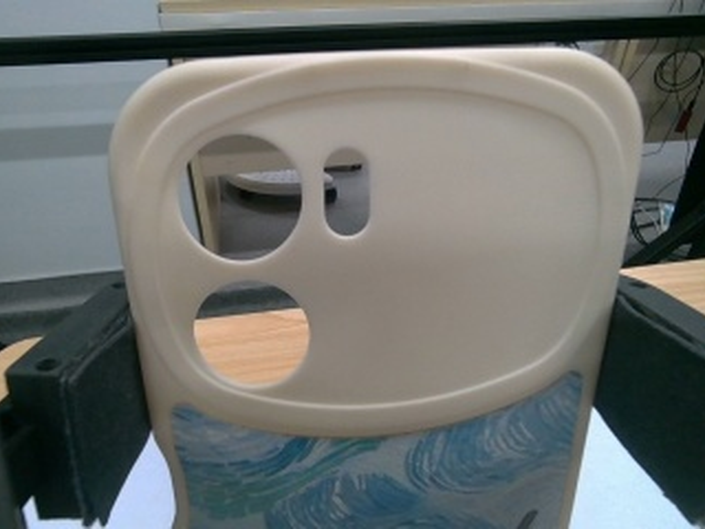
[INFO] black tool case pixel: black tool case not found
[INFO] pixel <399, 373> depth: 7.8 cm
